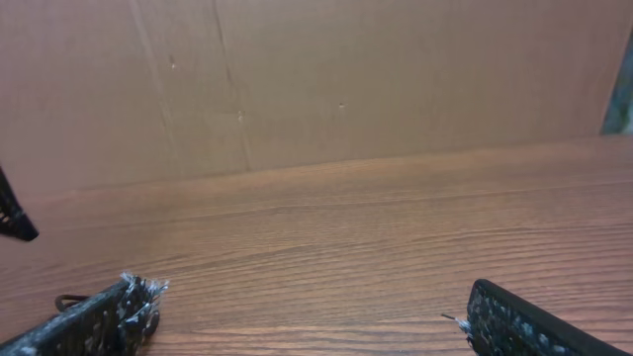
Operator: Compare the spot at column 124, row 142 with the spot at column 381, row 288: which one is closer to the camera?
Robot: spot at column 381, row 288
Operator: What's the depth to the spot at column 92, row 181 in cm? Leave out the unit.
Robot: 68.3
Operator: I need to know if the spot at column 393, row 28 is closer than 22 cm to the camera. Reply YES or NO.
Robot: NO
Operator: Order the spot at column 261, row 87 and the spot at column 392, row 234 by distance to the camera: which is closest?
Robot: spot at column 392, row 234
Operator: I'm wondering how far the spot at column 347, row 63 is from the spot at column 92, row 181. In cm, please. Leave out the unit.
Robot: 58.6
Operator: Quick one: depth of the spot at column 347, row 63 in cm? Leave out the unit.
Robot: 56.0
